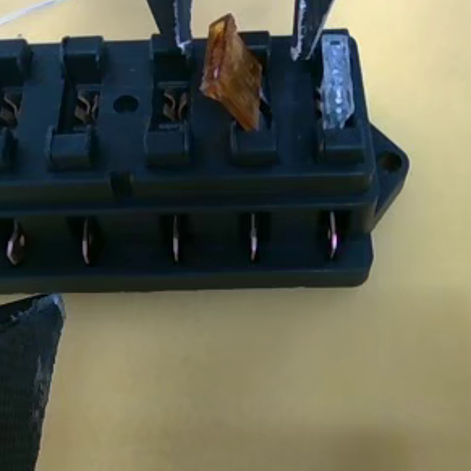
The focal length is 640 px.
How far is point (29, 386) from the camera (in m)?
0.087
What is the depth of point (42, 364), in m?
0.092
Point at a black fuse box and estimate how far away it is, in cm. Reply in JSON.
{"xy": [70, 165], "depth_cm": 10.6}
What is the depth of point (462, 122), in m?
0.142
